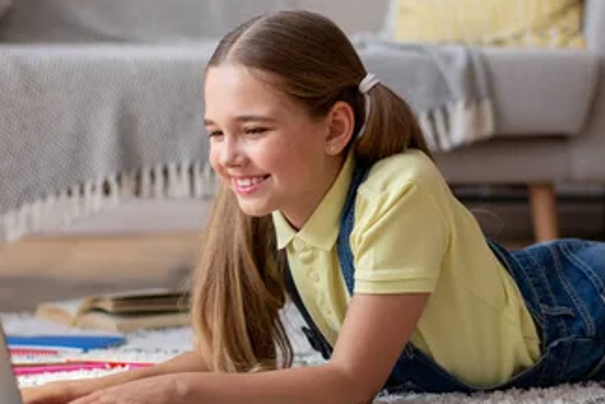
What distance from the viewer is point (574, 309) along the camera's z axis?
149 centimetres

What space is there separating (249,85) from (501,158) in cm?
149

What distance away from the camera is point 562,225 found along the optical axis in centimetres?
409

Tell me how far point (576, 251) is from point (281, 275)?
32 centimetres

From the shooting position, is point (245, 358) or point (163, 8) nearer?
point (245, 358)

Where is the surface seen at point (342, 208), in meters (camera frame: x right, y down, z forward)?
(0.04, 0.01, 1.40)

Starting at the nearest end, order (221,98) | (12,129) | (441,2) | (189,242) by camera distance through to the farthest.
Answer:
1. (221,98)
2. (12,129)
3. (441,2)
4. (189,242)

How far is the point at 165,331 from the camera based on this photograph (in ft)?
7.23

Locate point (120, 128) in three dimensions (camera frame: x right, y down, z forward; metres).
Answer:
(-0.31, -0.12, 2.50)

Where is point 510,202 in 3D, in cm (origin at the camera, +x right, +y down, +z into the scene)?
(58, 0, 412)

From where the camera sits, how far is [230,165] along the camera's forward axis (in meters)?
1.35

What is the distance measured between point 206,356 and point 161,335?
27.0 inches

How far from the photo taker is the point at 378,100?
1.41m

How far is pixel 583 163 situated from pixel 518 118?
174 mm

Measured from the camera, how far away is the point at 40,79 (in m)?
2.50

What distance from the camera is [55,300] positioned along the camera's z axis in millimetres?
2691

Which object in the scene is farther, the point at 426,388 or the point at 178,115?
the point at 178,115

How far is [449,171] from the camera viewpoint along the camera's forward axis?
2.76 metres

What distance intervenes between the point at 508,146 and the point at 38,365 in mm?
1256

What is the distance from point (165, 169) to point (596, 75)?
2.80 feet

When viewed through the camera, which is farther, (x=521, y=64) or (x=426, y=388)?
(x=521, y=64)

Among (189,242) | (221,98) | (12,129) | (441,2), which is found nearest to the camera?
(221,98)

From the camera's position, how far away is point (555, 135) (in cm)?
279
